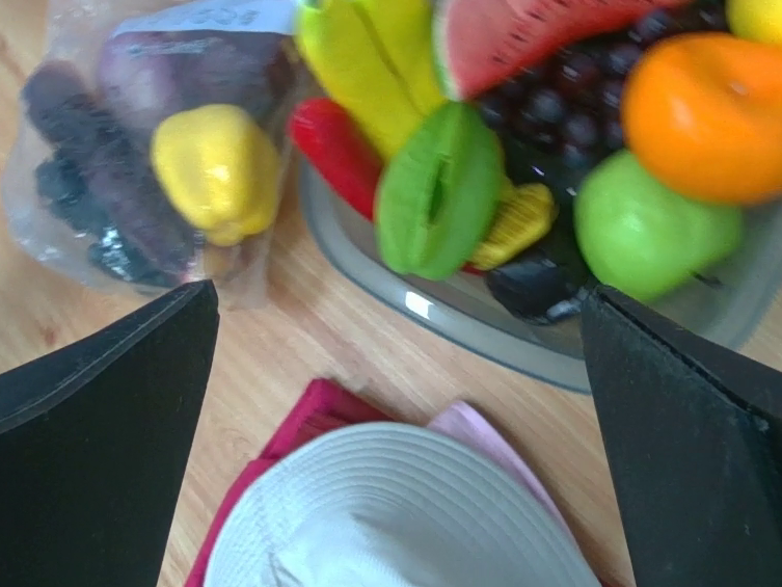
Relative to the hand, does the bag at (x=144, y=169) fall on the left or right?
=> left
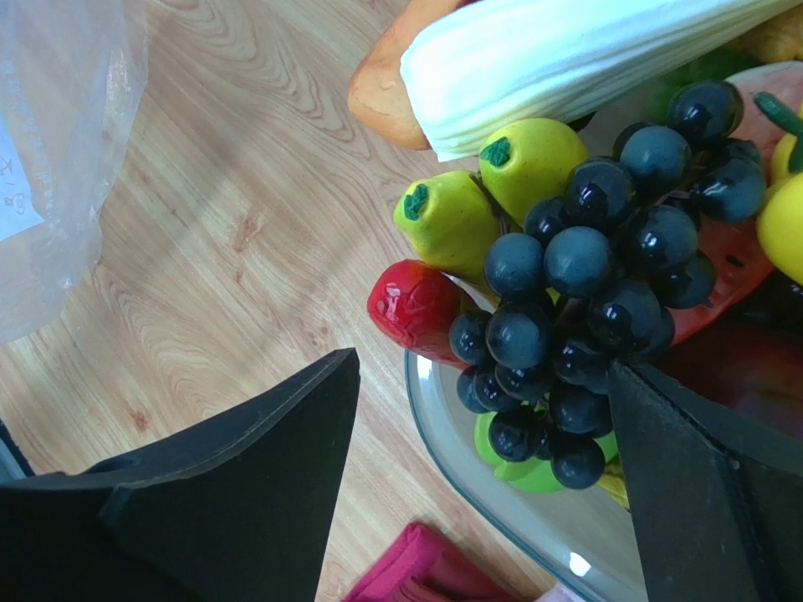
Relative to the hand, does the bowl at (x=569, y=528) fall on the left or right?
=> right
